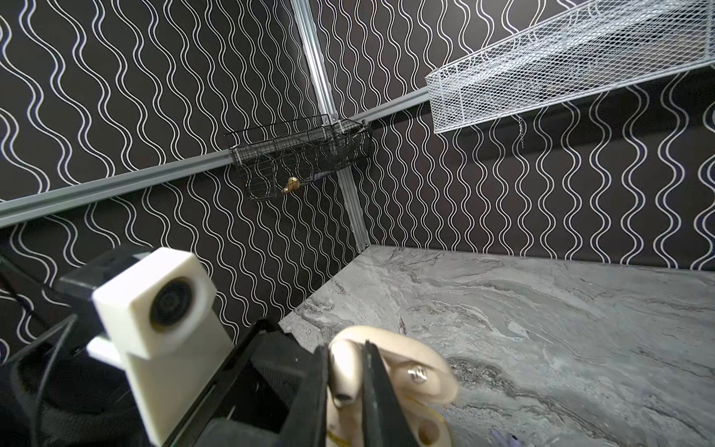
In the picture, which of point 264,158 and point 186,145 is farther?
point 264,158

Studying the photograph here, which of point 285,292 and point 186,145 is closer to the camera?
point 186,145

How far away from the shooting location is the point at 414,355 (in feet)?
0.324

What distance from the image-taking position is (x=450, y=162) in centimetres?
65.0

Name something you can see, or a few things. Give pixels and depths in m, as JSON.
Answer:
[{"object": "open lid", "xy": [422, 367], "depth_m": 0.099}, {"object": "cream stemmed earbud", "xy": [342, 371], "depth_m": 0.080}]

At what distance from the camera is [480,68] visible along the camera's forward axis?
47.3cm

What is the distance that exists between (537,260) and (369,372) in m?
0.625

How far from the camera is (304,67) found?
2.534 feet

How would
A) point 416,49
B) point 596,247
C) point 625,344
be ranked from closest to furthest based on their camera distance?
point 625,344 → point 596,247 → point 416,49

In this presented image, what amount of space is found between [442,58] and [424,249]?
0.461m

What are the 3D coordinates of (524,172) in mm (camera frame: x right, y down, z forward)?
(399, -93, 550)

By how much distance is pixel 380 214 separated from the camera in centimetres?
86.3

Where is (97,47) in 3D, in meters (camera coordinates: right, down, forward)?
(-0.435, -0.279, 0.437)

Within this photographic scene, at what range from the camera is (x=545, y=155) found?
517 mm

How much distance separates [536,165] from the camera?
532 mm

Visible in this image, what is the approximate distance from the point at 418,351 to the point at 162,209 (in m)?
0.572

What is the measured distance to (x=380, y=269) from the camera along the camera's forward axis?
70.3 centimetres

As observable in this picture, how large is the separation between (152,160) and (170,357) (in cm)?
51.1
